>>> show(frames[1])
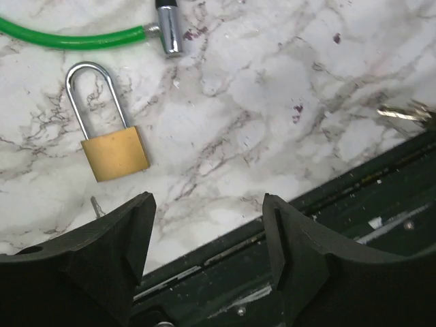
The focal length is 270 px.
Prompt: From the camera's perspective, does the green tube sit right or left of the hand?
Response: left

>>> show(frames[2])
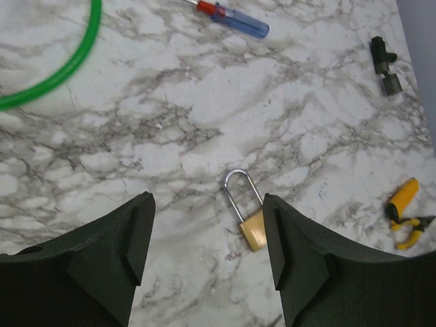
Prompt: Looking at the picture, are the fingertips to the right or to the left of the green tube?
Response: right

